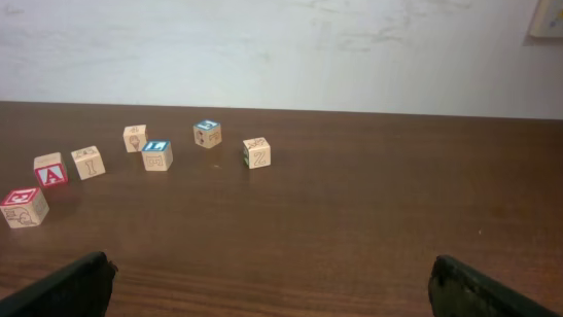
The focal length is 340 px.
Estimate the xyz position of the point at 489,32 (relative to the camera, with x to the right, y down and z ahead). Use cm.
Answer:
(33.1, -20.1, 53.5)

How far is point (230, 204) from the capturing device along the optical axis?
0.389m

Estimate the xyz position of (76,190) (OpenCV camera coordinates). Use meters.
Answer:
(-0.256, 0.041, 0.406)

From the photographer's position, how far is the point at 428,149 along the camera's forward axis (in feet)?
1.649

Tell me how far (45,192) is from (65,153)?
99 millimetres

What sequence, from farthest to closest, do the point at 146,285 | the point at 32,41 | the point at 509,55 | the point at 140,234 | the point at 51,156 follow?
the point at 32,41 > the point at 509,55 > the point at 51,156 > the point at 140,234 > the point at 146,285

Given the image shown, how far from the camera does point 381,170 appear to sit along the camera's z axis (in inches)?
17.86

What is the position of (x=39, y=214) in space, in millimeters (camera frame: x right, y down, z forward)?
(-264, 61, 353)

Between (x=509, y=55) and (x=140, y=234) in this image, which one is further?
(x=509, y=55)

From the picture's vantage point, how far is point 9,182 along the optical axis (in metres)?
0.417

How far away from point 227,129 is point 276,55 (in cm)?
15.6

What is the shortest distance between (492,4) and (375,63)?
189 millimetres

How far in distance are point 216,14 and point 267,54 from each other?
106mm

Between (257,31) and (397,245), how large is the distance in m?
0.404

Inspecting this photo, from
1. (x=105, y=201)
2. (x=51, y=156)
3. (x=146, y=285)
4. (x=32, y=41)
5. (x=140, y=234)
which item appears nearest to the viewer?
(x=146, y=285)

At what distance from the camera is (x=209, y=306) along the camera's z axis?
27.6 centimetres

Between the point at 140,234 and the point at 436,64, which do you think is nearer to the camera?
the point at 140,234

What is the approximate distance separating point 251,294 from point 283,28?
1.403 ft

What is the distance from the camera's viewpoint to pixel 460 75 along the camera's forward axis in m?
0.574

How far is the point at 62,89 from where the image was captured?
0.638 metres

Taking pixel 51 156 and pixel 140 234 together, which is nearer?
pixel 140 234

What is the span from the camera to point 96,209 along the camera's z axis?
37.6 centimetres

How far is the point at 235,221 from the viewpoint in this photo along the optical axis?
36.3 centimetres
